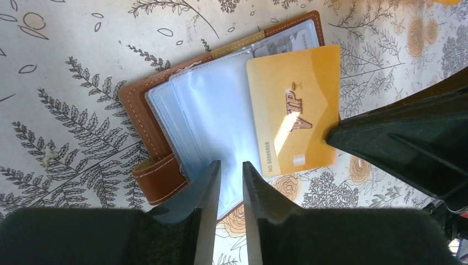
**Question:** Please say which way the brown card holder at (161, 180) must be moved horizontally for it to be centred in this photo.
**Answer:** Right

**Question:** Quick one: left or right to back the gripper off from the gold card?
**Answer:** Left

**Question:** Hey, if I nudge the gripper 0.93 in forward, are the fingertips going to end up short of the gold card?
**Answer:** Yes

